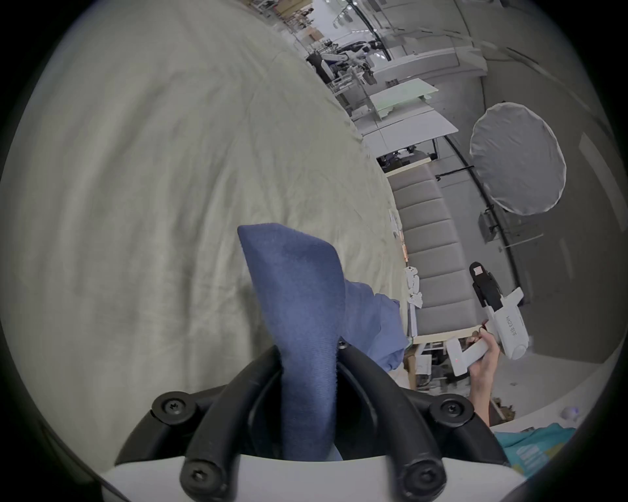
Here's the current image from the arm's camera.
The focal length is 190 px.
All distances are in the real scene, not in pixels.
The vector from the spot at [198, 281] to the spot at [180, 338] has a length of 3.6 cm.
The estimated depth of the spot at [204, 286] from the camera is 10.1 cm.
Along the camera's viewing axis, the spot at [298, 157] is 24.2 cm out.
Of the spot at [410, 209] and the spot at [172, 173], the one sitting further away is the spot at [410, 209].
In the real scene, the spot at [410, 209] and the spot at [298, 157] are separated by 109.1 cm, point to point.
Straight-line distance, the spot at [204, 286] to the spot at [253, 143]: 15.1 cm.
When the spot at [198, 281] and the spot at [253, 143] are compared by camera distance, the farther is the spot at [253, 143].
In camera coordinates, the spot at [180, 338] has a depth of 7.8 cm.
